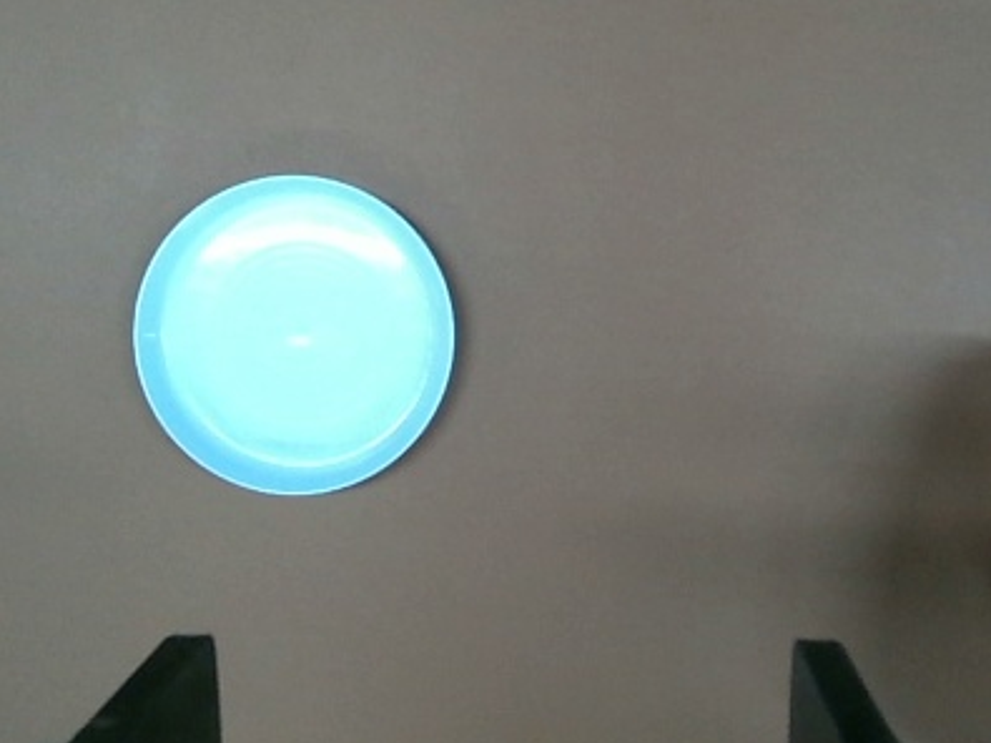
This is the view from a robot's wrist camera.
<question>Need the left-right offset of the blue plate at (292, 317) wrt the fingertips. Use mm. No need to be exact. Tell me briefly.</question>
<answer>About 151 mm left, I think.</answer>
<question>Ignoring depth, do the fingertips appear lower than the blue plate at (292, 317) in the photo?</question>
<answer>Yes.</answer>
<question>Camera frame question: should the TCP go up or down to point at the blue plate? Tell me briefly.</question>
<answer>That's a move up.</answer>
